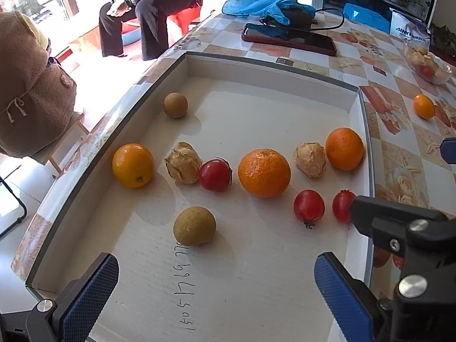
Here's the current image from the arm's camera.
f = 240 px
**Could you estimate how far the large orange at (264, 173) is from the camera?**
151 millimeters.

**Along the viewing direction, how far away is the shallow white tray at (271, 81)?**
241 millimeters.

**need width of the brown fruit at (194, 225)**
28 millimeters.

